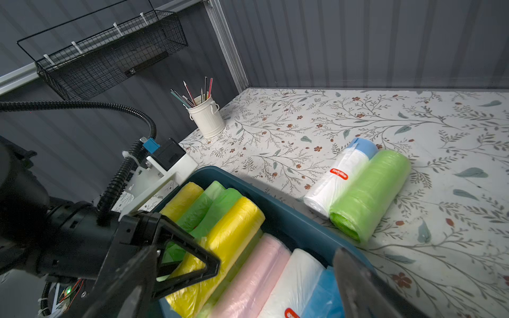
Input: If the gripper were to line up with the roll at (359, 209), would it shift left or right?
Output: Right.
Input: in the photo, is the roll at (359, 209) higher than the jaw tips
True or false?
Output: True.
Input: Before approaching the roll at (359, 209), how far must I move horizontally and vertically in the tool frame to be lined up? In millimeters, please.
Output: 143 mm to the right and 71 mm down.
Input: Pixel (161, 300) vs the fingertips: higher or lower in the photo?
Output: Lower.
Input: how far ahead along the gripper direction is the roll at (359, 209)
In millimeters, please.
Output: 115 mm.
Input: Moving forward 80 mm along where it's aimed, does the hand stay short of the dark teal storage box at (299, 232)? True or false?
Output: True.
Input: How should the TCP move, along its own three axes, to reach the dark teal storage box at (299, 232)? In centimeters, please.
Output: 6.9 cm to the right, 10.4 cm down and 10.9 cm forward.
